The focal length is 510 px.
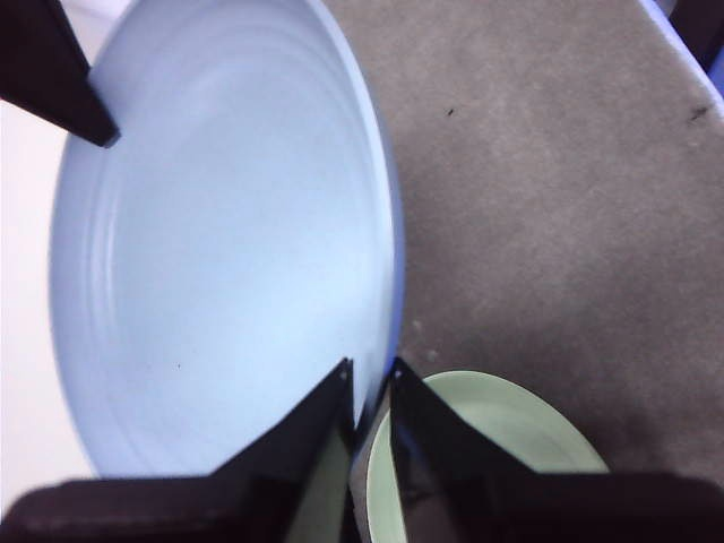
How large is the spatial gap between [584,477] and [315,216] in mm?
130

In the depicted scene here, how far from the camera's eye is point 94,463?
0.644ft

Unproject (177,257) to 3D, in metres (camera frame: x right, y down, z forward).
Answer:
(-0.081, -0.006, 0.216)

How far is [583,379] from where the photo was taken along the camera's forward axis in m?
0.293

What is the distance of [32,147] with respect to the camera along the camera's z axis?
0.863 metres

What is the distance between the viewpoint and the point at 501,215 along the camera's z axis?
33.5 centimetres

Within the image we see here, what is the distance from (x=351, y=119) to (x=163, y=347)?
0.125 meters

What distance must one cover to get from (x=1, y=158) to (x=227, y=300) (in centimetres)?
84.7

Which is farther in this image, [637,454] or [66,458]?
[66,458]

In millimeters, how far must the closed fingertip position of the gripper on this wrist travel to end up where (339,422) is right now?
19

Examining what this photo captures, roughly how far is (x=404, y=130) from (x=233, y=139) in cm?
22.7

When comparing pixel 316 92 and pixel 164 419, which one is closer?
pixel 316 92

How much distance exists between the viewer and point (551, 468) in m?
0.302

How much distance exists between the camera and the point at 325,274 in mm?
169

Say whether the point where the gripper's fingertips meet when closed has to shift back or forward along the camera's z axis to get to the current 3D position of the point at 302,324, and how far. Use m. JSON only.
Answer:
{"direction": "forward", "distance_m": 0.052}

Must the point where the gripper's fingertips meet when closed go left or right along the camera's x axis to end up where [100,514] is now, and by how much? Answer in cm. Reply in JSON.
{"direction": "left", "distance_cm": 2.9}

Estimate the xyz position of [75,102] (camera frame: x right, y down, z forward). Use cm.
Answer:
(-12.0, -6.9, 21.0)

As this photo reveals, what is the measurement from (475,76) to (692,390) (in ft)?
0.767

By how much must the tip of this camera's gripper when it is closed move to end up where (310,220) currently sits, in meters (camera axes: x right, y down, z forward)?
(-0.021, -0.047, 0.051)

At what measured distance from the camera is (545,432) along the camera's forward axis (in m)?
0.302

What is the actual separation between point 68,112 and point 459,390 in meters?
0.265

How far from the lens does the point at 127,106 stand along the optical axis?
219 millimetres

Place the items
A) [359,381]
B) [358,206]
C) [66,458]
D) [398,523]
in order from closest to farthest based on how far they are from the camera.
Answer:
[359,381], [358,206], [398,523], [66,458]

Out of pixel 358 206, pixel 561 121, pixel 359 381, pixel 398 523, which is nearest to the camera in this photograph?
pixel 359 381

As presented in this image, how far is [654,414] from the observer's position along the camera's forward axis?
0.265 meters

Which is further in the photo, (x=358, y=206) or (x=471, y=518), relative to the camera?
(x=358, y=206)

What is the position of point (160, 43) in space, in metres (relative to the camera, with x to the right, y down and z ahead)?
(-0.083, -0.090, 0.203)
